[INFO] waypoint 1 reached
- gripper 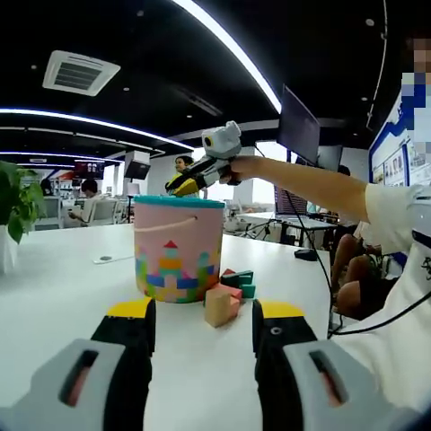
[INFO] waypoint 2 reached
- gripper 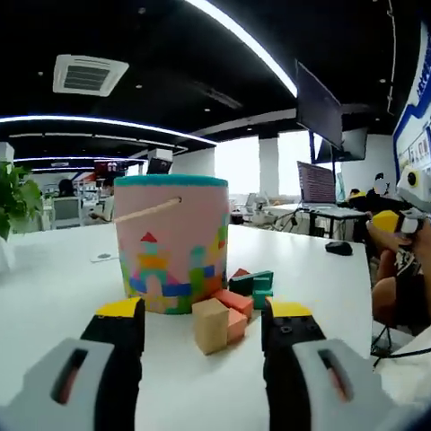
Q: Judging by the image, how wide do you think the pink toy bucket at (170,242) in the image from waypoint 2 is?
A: 16.3 cm
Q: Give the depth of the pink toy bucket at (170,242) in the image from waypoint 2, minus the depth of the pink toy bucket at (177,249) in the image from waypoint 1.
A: -9.4 cm
